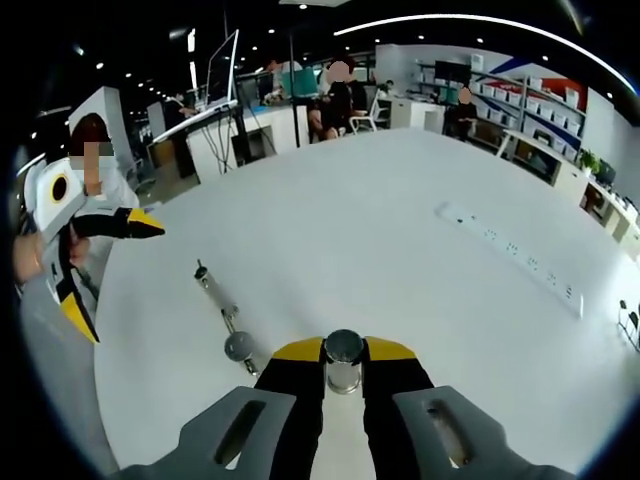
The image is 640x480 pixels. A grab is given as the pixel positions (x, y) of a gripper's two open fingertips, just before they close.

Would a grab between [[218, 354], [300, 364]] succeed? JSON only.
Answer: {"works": true}

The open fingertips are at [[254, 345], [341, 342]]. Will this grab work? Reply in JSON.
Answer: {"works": false, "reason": "finger_hits_object"}

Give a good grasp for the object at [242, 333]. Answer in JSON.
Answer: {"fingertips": [[237, 381], [274, 339]]}

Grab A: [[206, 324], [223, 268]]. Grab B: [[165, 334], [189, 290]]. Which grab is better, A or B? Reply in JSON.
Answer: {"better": "A", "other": "misses"}

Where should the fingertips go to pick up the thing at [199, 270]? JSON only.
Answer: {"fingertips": [[195, 311], [237, 278]]}

